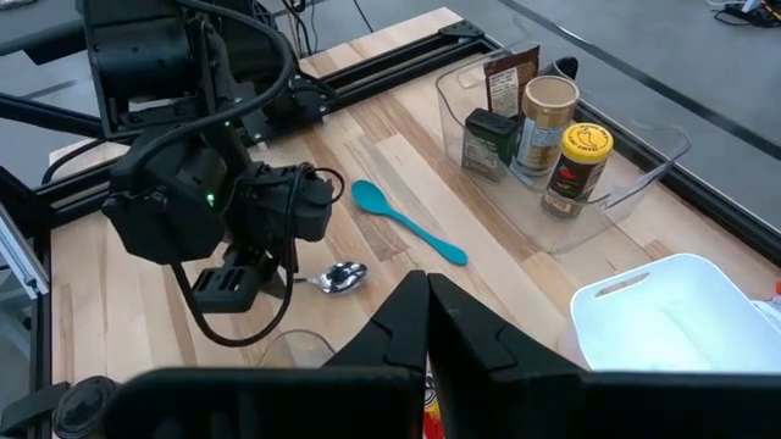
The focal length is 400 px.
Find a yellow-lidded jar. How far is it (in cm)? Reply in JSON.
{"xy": [587, 139], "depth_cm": 39.9}
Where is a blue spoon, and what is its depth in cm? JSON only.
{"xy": [367, 194], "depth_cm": 51.9}
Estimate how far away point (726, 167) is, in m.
1.669
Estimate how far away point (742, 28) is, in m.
2.262
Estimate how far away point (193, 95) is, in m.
0.271
